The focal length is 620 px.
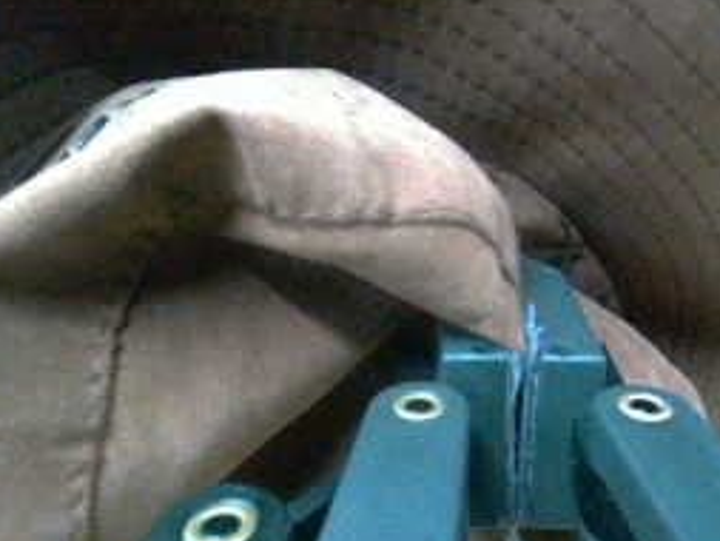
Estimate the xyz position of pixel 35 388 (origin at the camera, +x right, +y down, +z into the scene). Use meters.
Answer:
(-0.040, 0.015, 0.082)

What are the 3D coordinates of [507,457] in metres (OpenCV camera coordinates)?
(0.022, 0.028, 0.089)

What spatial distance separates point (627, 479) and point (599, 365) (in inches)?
0.92

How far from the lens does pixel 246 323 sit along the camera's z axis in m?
0.10

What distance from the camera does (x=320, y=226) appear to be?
84mm

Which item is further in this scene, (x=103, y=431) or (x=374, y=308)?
(x=374, y=308)

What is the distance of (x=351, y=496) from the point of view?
63 mm

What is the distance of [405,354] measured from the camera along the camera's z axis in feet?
0.35

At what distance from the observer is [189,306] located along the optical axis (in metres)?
0.09

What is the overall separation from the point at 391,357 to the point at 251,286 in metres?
0.03

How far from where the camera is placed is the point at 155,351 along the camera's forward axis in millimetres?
90

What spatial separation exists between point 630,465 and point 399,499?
26 mm

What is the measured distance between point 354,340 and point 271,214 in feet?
0.10

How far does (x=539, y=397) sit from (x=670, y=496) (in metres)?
0.03

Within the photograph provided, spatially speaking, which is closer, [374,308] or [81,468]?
[81,468]

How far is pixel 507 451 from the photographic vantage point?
8.9 cm

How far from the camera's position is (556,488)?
0.09 meters

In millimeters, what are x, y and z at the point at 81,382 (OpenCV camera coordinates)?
(-36, 15, 84)

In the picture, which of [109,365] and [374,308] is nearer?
[109,365]

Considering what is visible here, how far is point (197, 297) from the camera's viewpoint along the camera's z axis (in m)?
0.09

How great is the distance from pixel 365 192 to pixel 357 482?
1.49 inches
